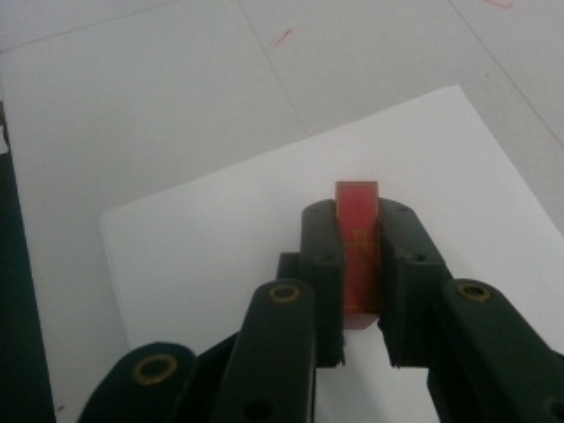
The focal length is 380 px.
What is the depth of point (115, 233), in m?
0.133
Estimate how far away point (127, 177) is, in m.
0.142
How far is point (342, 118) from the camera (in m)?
0.154
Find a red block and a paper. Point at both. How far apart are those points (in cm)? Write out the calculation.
Red block: at (355, 194), depth ≈ 10.3 cm
Paper: at (198, 240), depth ≈ 13.3 cm
Gap across the image ≈ 5.4 cm
Depth gap = 13.3 - 10.3 = 3.0 cm
Total distance = sqrt(gap across the image^2 + depth gap^2) = sqrt(5.4^2 + 3.0^2) = 6.2 cm
